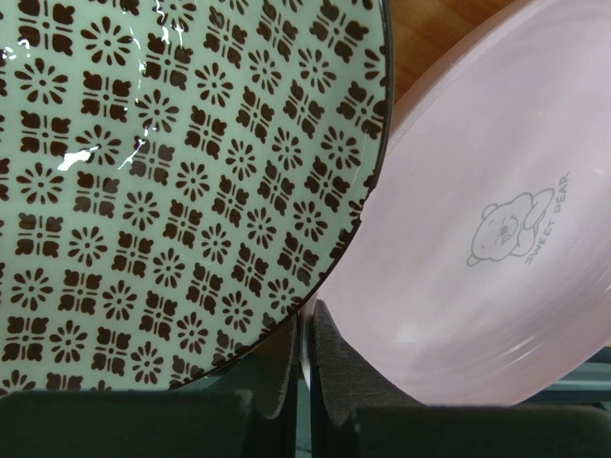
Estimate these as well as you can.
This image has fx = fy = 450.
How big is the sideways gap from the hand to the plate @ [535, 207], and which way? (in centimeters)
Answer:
Right by 9.7 cm.
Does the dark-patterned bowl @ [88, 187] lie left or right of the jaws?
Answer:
Left.
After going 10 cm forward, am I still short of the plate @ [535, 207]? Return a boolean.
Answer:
False
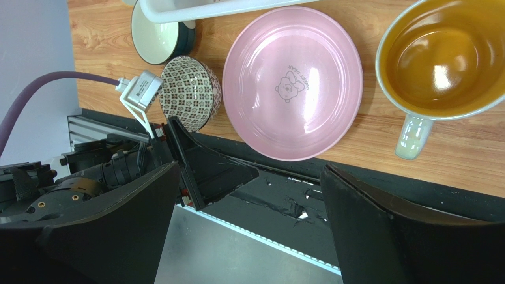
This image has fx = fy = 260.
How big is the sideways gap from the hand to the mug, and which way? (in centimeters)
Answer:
Right by 20.1 cm.
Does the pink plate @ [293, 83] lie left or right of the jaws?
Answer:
Right.
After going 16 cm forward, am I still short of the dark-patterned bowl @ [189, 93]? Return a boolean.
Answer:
True
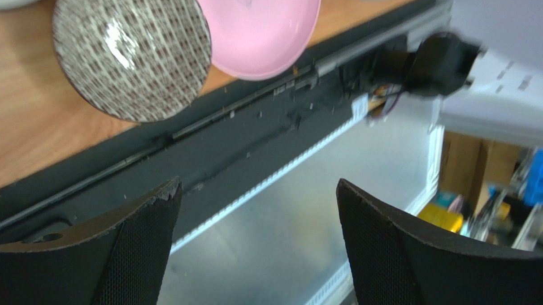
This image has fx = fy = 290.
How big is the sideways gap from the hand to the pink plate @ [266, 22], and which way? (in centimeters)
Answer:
Right by 0.6 cm.
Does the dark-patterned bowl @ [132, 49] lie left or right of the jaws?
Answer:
Left.
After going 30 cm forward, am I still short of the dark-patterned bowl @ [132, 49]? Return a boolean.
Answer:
False
